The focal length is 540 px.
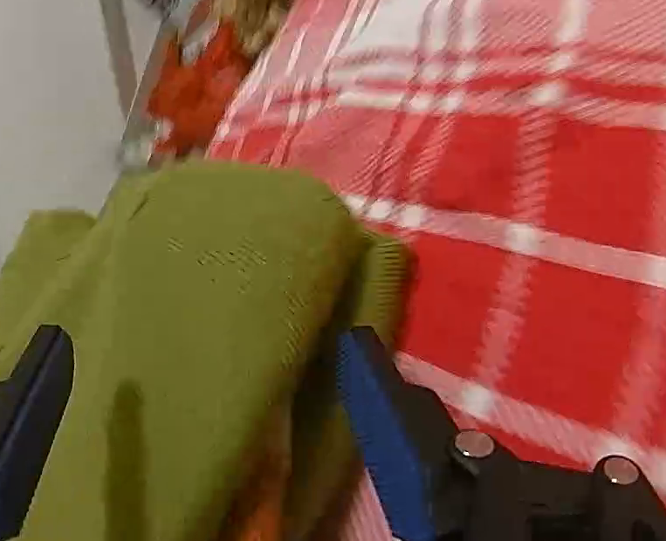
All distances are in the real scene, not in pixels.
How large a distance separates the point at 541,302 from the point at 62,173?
1553 millimetres

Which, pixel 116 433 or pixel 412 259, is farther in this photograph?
pixel 412 259

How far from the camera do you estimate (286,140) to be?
211mm

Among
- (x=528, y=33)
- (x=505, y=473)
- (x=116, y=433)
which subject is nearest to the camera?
(x=505, y=473)

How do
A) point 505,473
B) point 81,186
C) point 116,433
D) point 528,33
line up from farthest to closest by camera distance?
point 81,186, point 528,33, point 116,433, point 505,473

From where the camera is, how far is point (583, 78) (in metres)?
0.13

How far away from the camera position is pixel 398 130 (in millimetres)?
169

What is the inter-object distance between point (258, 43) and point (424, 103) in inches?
46.02

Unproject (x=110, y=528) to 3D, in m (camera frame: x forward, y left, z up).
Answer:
(0.108, 0.048, -0.063)

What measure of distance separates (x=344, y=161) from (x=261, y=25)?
1.18 metres

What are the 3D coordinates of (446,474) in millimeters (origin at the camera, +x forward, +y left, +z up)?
(81, -19, -32)

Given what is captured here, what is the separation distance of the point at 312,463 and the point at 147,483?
40 millimetres

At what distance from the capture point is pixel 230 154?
0.815 feet

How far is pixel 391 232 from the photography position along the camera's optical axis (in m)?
0.15

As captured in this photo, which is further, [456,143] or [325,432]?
[456,143]

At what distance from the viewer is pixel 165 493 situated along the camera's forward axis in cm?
10.8

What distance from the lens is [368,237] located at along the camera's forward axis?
14.9 cm

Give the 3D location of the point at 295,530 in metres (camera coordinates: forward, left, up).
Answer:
(0.124, 0.006, -0.066)

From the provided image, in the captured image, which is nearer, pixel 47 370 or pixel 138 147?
pixel 47 370

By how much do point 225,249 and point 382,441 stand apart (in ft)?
0.22

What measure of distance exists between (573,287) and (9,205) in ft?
5.07

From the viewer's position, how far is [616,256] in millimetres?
112

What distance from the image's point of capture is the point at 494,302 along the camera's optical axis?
5.04 inches
